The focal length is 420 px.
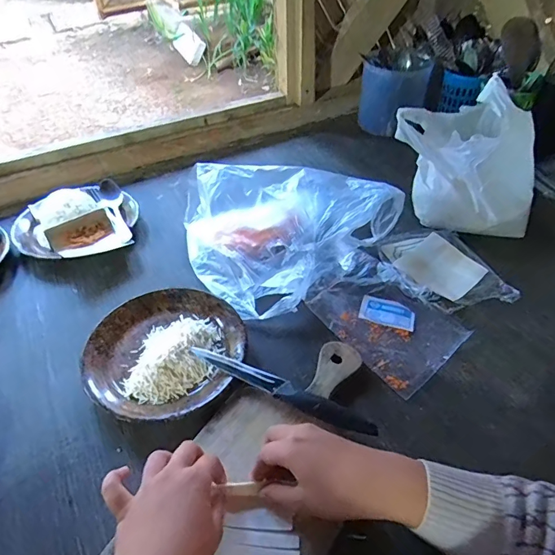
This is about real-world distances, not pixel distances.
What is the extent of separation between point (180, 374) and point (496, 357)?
0.379 meters

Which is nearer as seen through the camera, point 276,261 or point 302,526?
point 302,526

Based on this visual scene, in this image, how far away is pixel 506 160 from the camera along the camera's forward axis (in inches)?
24.12

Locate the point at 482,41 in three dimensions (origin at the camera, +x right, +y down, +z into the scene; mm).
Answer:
(420, -484, 864)

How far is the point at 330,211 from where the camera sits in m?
0.601

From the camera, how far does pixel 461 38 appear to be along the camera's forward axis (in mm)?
879

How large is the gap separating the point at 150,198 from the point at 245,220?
0.734 feet

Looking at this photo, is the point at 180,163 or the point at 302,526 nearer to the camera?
the point at 302,526

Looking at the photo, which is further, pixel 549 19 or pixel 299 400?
pixel 549 19

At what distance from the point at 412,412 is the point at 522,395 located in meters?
0.138

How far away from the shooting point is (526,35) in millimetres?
775

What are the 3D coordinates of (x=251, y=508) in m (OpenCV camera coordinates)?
(-0.024, 0.208, 0.380)

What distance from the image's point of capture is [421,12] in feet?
3.287

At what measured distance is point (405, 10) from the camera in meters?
1.038

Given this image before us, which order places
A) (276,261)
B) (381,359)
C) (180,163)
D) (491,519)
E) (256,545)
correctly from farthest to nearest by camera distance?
(180,163) → (276,261) → (381,359) → (256,545) → (491,519)

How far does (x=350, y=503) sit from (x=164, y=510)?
13.8 centimetres

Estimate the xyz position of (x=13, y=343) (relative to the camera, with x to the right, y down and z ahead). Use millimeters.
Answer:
(-334, 83, 533)

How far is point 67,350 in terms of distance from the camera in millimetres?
520

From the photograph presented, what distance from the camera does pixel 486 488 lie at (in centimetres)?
33.5

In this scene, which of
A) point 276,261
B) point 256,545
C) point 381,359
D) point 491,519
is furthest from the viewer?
point 276,261

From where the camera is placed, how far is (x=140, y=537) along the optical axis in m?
0.287

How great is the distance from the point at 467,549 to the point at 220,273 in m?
0.425

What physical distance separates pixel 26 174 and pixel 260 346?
0.544 metres
